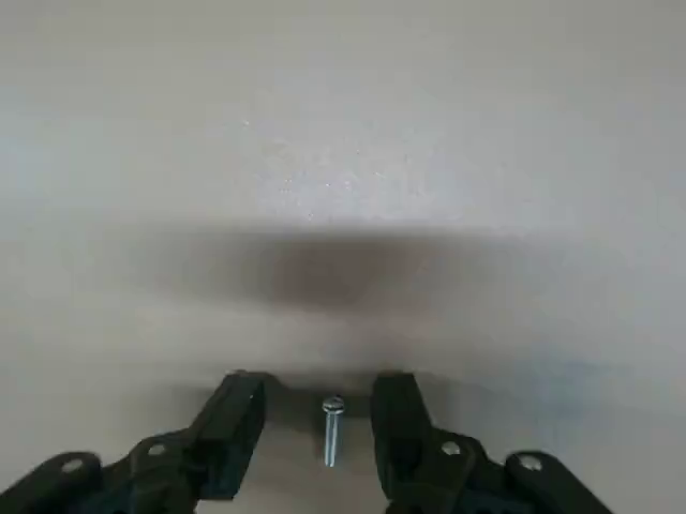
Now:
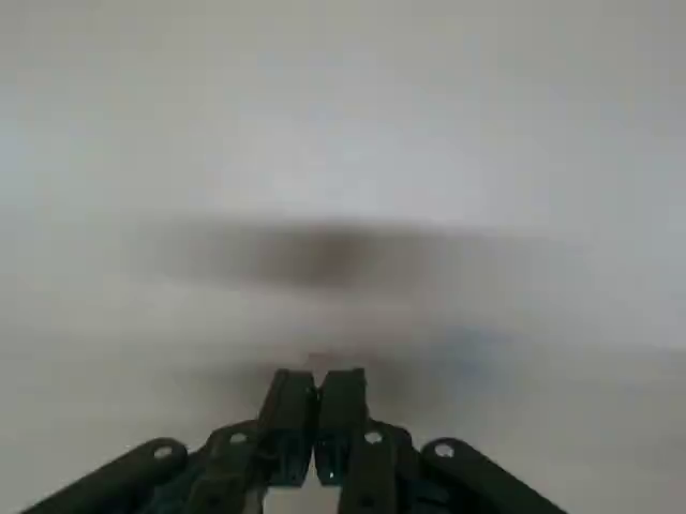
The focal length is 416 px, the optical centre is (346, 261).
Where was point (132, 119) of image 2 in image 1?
[165, 97]
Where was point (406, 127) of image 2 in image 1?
[504, 110]
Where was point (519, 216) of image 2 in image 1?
[644, 222]
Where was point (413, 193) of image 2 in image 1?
[510, 191]
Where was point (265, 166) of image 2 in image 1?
[326, 156]
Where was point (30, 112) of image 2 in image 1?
[44, 88]
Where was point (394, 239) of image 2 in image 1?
[486, 248]
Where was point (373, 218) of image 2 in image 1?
[460, 222]
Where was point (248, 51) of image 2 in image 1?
[309, 14]
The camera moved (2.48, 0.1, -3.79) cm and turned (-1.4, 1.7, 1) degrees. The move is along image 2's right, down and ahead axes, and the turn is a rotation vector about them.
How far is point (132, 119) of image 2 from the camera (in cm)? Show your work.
Same point in image 1: (165, 97)
Lens distortion: small
Corrected for the turn = (165, 97) rotated by (1.4, -1.7, -1) degrees = (145, 86)
Disparity in y = 86 - 119 = -33 px
Pixels from centre = 86 - 261 = -175 px
Depth = (focal length × move down - pixels from centre × move ahead) / disparity = (416 × 0.1 - (-175) × (-3.79)) / (-33) = (41.6 - 663.25) / (-33) = -621.65 / (-33) = 18.8 cm
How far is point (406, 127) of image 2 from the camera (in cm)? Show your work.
Same point in image 1: (504, 110)
Lens distortion: small
Corrected for the turn = (504, 110) rotated by (1.4, -1.7, -1) degrees = (489, 97)
Disparity in x = 489 - 406 = 83 px
Pixels from centre = 489 - 346 = 143 px
Depth = (focal length × move right - pixels from centre × move ahead) / disparity = (416 × 2.48 - 143 × (-3.79)) / 83 = (1031.68 - (-541.97)) / 83 = 1573.65 / 83 = 19.0 cm
